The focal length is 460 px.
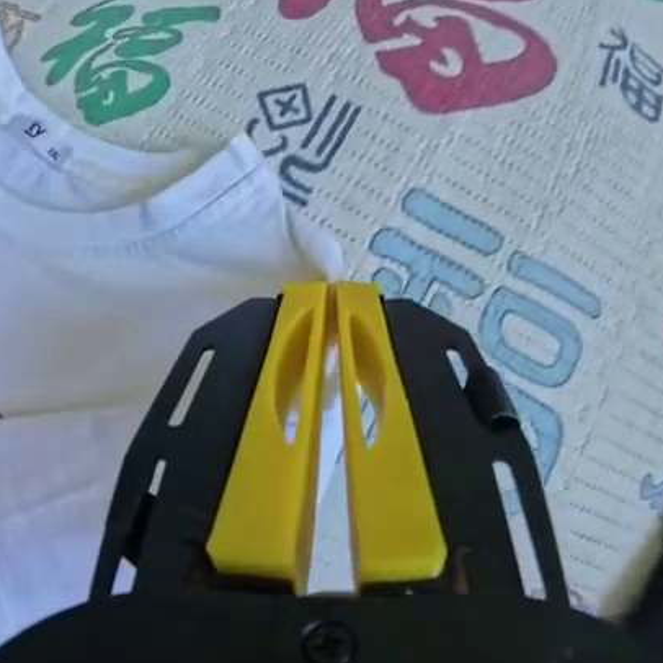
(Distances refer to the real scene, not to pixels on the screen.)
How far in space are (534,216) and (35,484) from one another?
0.31 meters

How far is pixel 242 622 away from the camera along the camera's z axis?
0.05 metres

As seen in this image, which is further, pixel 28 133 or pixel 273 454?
pixel 28 133

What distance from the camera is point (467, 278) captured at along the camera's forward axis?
0.23m

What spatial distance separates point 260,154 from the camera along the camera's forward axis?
0.743ft

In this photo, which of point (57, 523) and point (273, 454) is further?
point (57, 523)

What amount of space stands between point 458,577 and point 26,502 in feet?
0.80

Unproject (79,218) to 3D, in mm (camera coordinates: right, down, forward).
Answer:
(-136, -59, 221)

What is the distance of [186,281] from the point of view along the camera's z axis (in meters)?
0.22

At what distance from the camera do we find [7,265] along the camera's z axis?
22.2 centimetres

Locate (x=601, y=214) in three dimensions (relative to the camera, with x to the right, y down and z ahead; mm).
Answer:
(157, -65, 233)

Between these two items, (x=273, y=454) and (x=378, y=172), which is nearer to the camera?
(x=273, y=454)

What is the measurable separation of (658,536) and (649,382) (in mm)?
96

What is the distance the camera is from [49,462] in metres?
0.21

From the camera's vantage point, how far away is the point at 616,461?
22.4 cm

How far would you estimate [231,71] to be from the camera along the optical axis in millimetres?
232

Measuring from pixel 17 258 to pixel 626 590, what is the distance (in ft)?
1.32

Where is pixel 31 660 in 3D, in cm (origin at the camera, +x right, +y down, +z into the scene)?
(-3.7, 4.2, 4.3)

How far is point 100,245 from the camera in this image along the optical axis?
221 millimetres

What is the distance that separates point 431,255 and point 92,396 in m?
0.19

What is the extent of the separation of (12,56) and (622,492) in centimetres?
47.2
